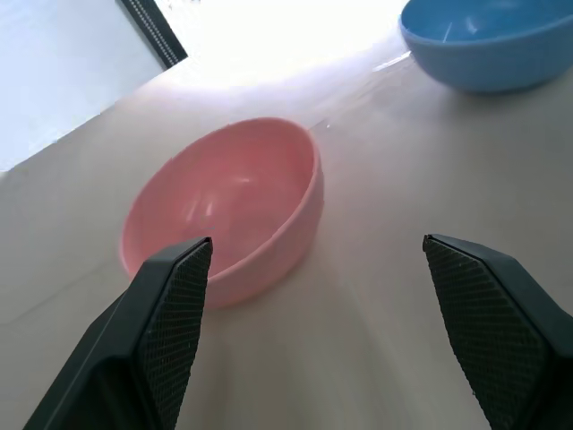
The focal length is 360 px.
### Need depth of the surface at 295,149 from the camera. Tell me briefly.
The depth of the surface at 295,149 is 23.7 centimeters.

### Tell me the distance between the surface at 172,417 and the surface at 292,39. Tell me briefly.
The distance of the surface at 172,417 from the surface at 292,39 is about 51.2 centimeters.

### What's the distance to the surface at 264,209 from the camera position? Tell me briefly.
From the lens, the surface at 264,209 is about 25.7 centimeters away.

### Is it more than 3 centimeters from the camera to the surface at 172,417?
Yep.

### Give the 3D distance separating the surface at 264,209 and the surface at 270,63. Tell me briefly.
A string stretched from the surface at 264,209 to the surface at 270,63 would measure 29.2 centimeters.

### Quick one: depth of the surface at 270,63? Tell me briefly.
In camera coordinates, the surface at 270,63 has a depth of 47.0 centimeters.

